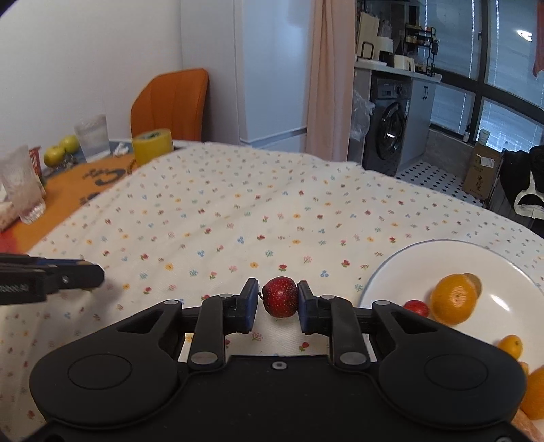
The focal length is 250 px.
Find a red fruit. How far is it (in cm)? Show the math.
Position in the image: (281, 296)
Endpoints: (279, 276), (280, 318)
Apparent size = √((280 − 279)² + (318 − 276)²) = 42 px
Physical size ≈ 2.5 cm
Distance = focal length × physical size ÷ apparent size = 250 × 2.5 ÷ 42 = 14.9 cm
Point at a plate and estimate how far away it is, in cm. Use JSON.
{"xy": [442, 252], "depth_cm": 18.9}
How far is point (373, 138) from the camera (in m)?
1.489
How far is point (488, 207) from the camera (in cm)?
85.3
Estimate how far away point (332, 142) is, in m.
1.147
